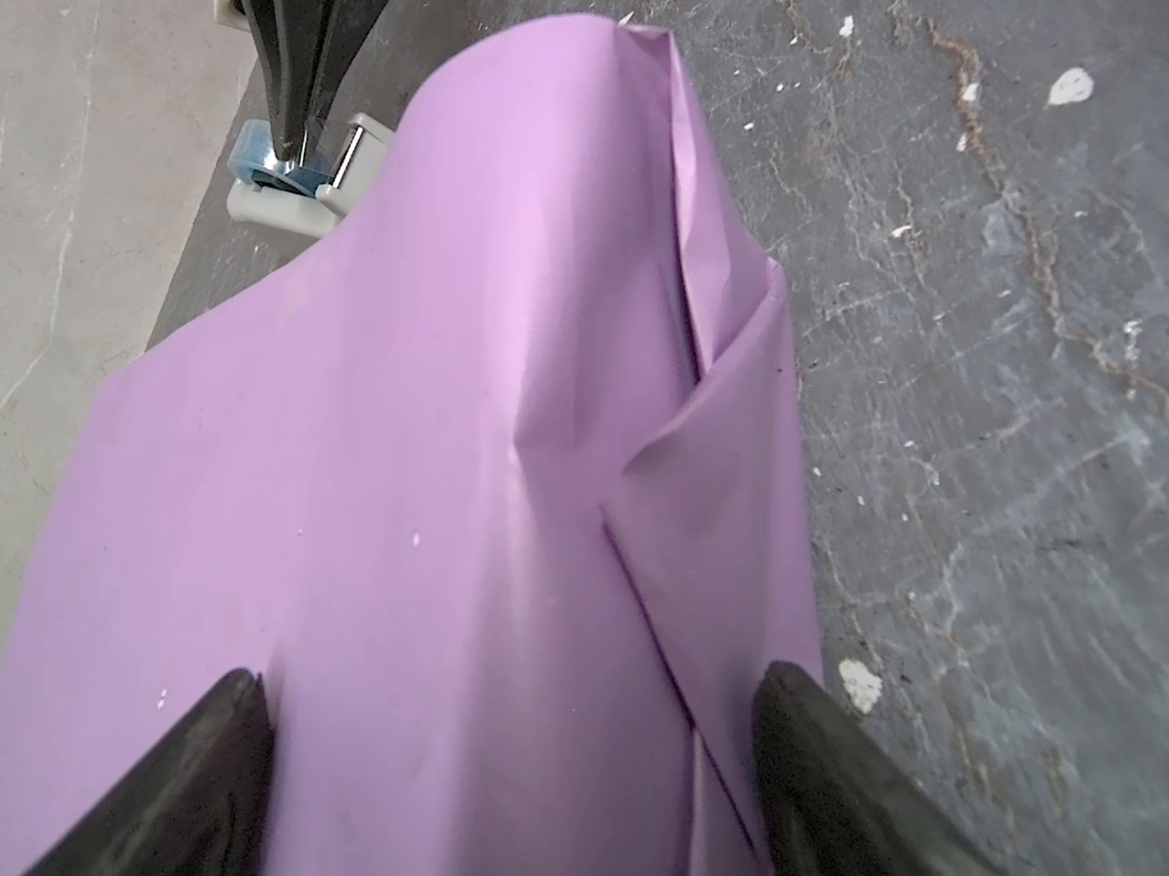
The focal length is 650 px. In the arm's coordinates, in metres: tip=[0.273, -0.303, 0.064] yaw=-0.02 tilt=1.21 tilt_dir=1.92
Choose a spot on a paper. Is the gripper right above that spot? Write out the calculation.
Paper: pixel (389, 450)
Going straight down, the gripper lands at: (507, 720)
Error right in the picture ~ 0.003 m
Error up in the picture ~ 0.029 m
Picture right, in the arm's axes = (cos(yaw), sin(yaw)) = (cos(-0.02), sin(-0.02)) = (1.000, -0.020)
Picture up, in the arm's axes = (-sin(yaw), cos(yaw)) = (0.020, 1.000)
Move = error right * picture right + error up * picture up = 0.003 * (1.000, -0.020) + 0.029 * (0.020, 1.000) = (0.004, 0.029) m
Target = tip + move = (0.273, -0.303) + (0.004, 0.029) = (0.277, -0.274) m
Length of the move = sqrt(0.004**2 + 0.029**2) = 0.029 m
Lined up (within 0.02 m)? 0.029 >= 0.02, so no
